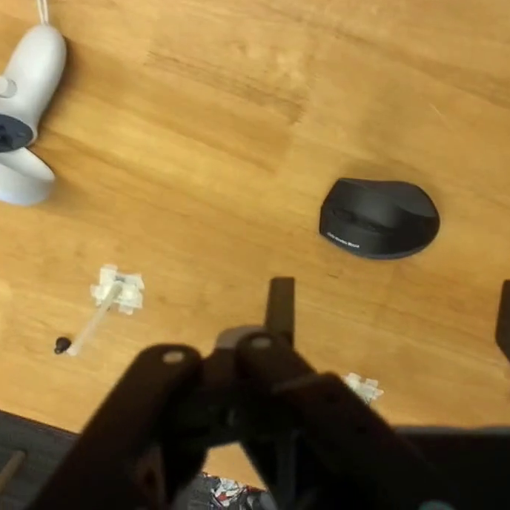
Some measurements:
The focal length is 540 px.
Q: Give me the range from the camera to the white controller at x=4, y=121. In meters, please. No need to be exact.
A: The white controller at x=4, y=121 sits about 0.42 m away.
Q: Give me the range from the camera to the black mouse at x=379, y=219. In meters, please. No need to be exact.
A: The black mouse at x=379, y=219 sits about 0.45 m away.
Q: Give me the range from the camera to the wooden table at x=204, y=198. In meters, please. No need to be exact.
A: The wooden table at x=204, y=198 sits about 0.48 m away.
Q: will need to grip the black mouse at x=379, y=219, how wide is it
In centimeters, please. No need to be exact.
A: Best guess: 7 cm.
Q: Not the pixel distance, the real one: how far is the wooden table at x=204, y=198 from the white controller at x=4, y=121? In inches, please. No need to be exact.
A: It's about 7 in.
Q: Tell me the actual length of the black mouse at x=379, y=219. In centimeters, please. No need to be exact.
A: Estimated 10 cm.
